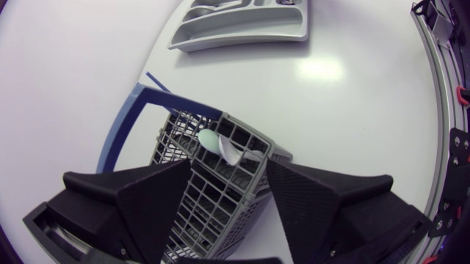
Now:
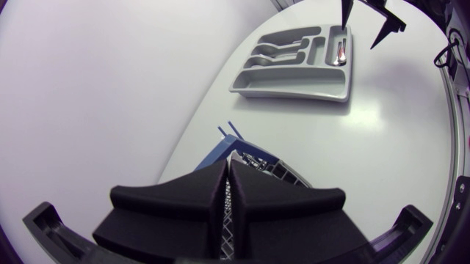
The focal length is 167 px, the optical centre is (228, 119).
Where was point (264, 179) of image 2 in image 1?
on the gripper
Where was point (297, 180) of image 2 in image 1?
[251, 136]
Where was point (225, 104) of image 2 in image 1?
[166, 64]
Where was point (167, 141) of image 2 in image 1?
[113, 119]
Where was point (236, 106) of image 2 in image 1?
[179, 64]
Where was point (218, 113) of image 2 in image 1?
[159, 74]
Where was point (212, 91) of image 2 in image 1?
[153, 54]
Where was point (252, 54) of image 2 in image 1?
[192, 7]
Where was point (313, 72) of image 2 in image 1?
[263, 14]
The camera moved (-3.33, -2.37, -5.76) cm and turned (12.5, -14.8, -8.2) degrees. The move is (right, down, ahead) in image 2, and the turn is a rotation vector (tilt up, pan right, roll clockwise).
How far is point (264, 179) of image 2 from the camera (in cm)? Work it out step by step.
Same point in image 1: it moves with the camera, so can't triangulate
Depth ≈ 6.4 cm
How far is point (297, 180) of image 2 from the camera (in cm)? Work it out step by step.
Same point in image 1: (251, 136)
Lens distortion: too large to triangulate
Depth ≈ 18.7 cm
